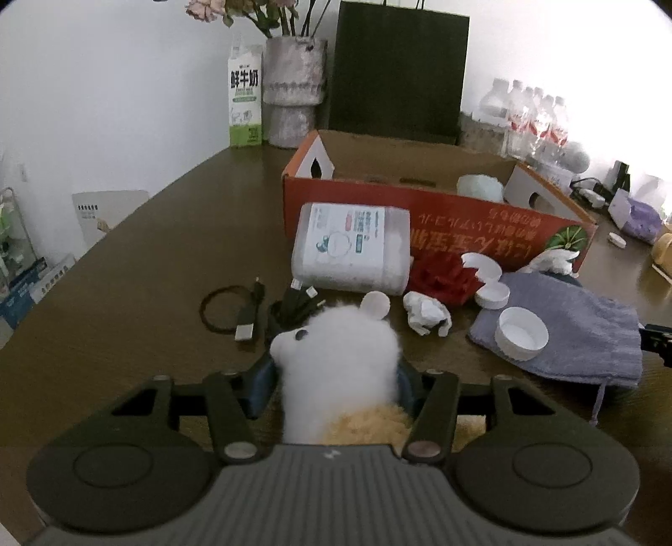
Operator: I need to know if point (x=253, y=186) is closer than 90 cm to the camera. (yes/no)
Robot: yes
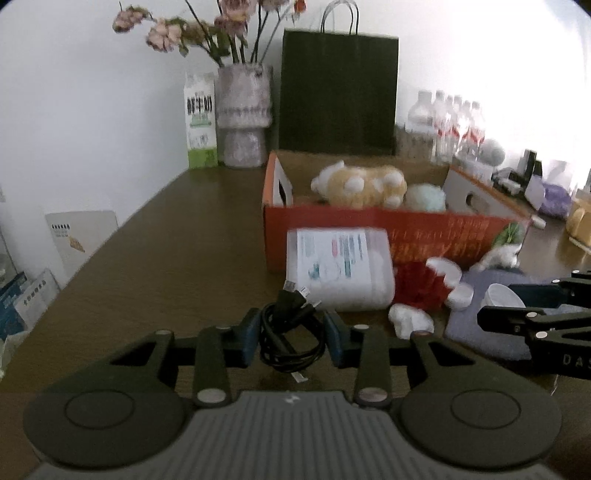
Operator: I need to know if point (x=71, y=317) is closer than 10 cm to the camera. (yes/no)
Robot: no
